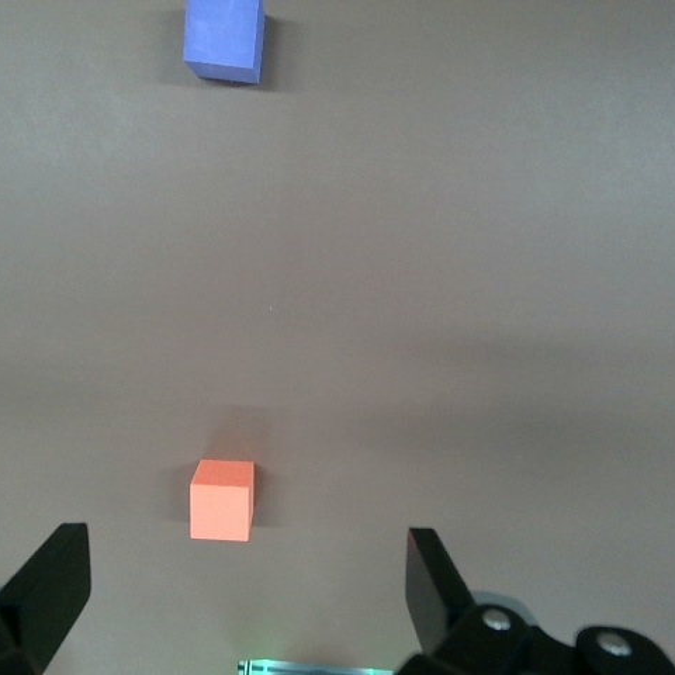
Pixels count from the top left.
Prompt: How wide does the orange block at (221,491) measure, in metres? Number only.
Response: 0.064

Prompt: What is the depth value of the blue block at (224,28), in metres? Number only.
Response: 0.444

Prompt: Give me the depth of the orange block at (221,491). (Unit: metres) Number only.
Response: 0.559

